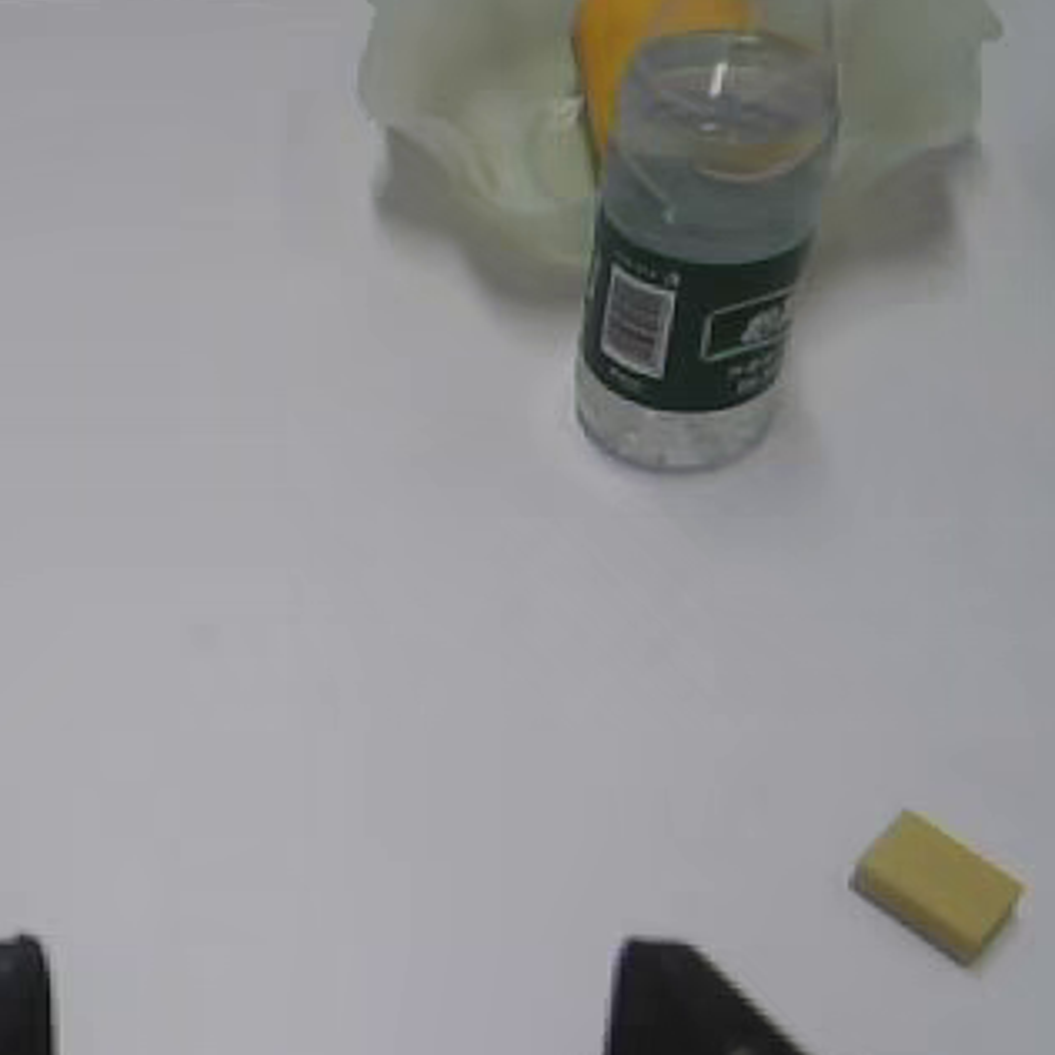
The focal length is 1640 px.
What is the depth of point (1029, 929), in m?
0.39
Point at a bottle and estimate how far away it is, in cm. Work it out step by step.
Position in the image: (722, 145)
Edge pixels: (608, 142), (822, 191)
Apparent size = √((822 − 608)² + (191 − 142)²) = 220 px
Real size ≈ 5.6 cm
Distance from the camera = focal length × real size / apparent size = 1640 × 5.6 / 220 = 41.7 cm
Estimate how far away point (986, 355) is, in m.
0.52
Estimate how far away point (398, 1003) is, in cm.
38.2
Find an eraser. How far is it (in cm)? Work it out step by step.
Position in the image: (923, 876)
Edge pixels: (908, 927), (963, 847)
Apparent size = √((963 − 908)² + (927 − 847)²) = 97 px
Real size ≈ 2.3 cm
Distance from the camera = focal length × real size / apparent size = 1640 × 2.3 / 97 = 38.9 cm
